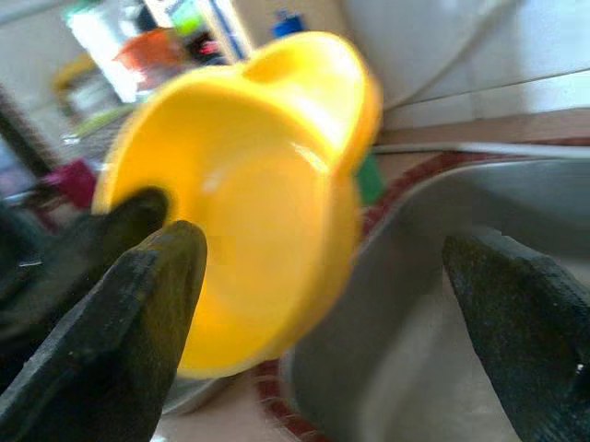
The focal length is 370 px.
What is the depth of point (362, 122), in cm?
10.9
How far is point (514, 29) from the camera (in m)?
0.369
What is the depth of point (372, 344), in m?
0.377
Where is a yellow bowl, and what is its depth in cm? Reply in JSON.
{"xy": [253, 146], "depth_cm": 16.8}
